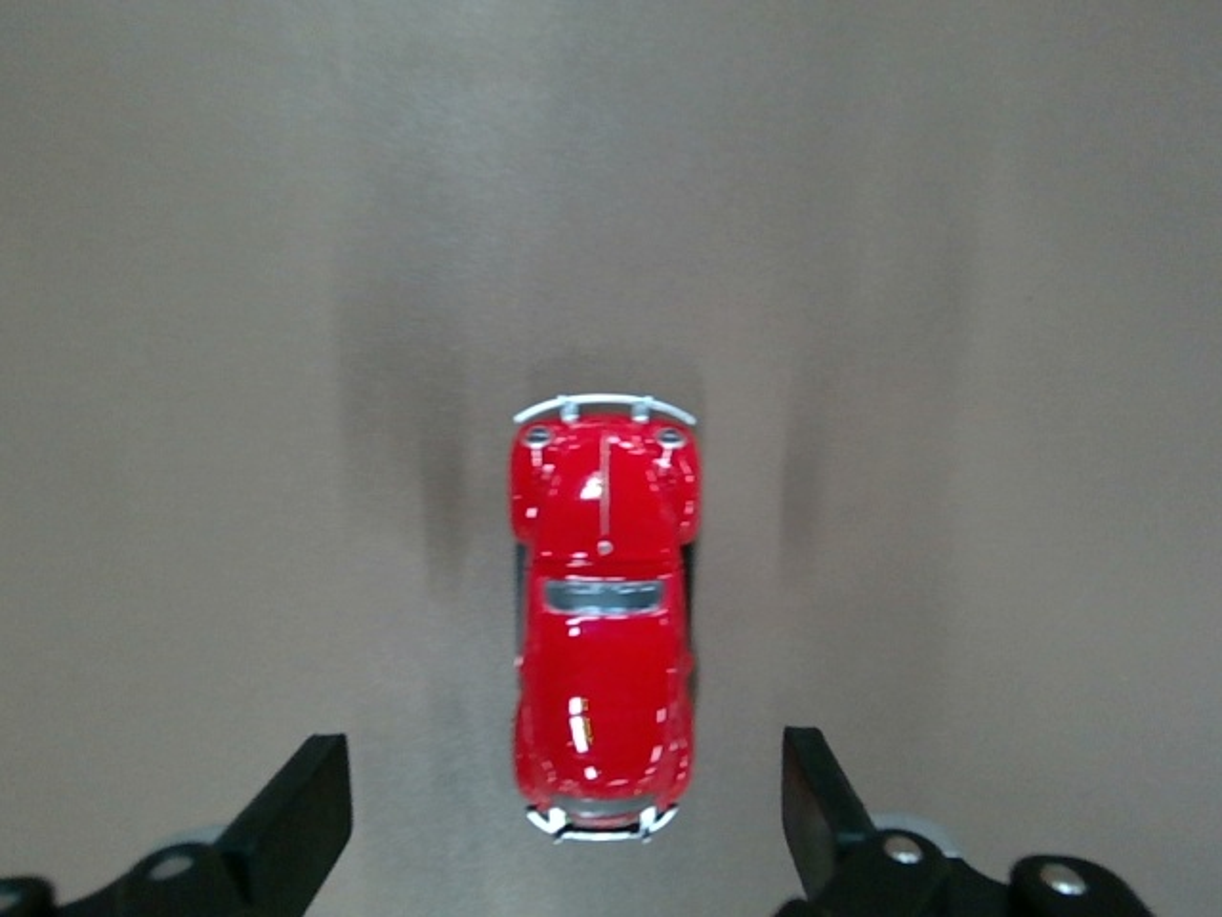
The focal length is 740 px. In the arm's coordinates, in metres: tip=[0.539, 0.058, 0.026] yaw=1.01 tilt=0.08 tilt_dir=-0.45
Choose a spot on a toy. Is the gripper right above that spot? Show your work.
Toy: pixel (602, 631)
Spot straight below the gripper: (571, 737)
Gap right in the image ≈ 0.007 m
Gap up in the image ≈ 0.025 m
Image right, in the arm's axes = (cos(yaw), sin(yaw)) = (cos(1.01), sin(1.01)) = (0.532, 0.847)
Image up, in the arm's axes = (-sin(yaw), cos(yaw)) = (-0.847, 0.532)
Move = gap right × image right + gap up × image up = 0.007 × (0.532, 0.847) + 0.025 × (-0.847, 0.532) = (-0.017, 0.019) m
New position = tip + move = (0.539, 0.058) + (-0.017, 0.019) = (0.522, 0.077) m
Distance to move = √((-0.017)² + 0.019²) = 0.025 m
Lined up (within 0.02 m)? 0.025 ≥ 0.02, so no
